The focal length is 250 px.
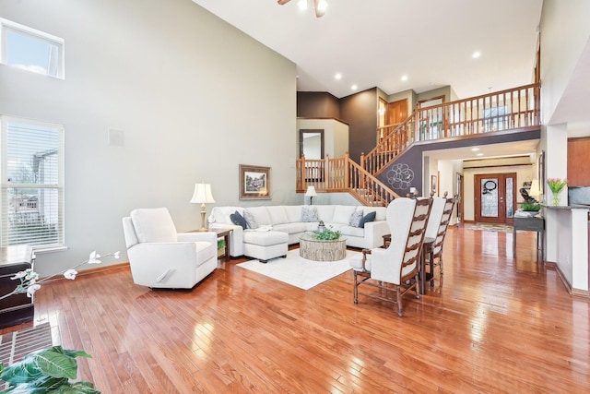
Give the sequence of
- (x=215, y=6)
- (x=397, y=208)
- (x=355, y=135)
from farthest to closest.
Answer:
(x=355, y=135), (x=215, y=6), (x=397, y=208)

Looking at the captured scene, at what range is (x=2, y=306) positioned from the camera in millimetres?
2322

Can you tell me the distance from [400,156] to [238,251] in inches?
218

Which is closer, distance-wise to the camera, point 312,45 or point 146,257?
point 146,257

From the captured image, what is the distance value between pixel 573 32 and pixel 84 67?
19.8ft

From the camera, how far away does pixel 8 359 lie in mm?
1564

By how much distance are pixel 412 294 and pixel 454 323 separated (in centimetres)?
71

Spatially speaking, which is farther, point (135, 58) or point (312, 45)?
point (312, 45)

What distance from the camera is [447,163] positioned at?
9422 millimetres

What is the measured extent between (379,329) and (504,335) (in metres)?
1.04

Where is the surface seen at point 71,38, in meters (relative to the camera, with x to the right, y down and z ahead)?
(-3.24, -2.30, 3.68)

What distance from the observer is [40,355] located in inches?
28.1

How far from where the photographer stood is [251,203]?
629 centimetres

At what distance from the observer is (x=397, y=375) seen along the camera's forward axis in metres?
1.69

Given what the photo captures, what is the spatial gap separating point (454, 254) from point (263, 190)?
445 cm

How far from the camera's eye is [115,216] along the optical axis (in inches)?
161

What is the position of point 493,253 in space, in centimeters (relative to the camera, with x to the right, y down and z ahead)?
(403, 114, 515)

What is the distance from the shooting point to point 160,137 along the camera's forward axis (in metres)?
4.62

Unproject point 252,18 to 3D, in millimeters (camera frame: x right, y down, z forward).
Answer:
(-939, -3895, 5559)

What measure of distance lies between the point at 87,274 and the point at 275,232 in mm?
2904

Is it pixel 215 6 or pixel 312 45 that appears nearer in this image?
pixel 215 6

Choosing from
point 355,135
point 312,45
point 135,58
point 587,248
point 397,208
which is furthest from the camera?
point 355,135

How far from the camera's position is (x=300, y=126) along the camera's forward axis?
29.3 ft
